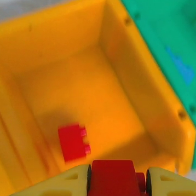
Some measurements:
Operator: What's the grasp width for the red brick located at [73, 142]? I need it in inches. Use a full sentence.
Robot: To grasp the red brick located at [73, 142], the gripper must open about 0.8 inches.
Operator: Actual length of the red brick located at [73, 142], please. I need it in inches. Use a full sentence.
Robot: The real-world length of the red brick located at [73, 142] comes to approximately 1.2 inches.
